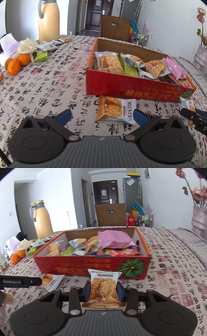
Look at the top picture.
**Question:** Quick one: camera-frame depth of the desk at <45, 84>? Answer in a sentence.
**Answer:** Measured from the camera, the desk at <45, 84> is 0.226 m away.

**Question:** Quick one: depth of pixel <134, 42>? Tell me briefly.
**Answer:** Measured from the camera, pixel <134, 42> is 2.013 m away.

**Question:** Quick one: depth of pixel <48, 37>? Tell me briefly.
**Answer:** Measured from the camera, pixel <48, 37> is 0.450 m away.

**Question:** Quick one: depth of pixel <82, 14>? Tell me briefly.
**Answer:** Measured from the camera, pixel <82, 14> is 3.199 m away.

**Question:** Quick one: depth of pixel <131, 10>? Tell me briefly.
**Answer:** Measured from the camera, pixel <131, 10> is 2.145 m away.

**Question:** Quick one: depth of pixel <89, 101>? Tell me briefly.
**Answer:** Measured from the camera, pixel <89, 101> is 0.208 m away.

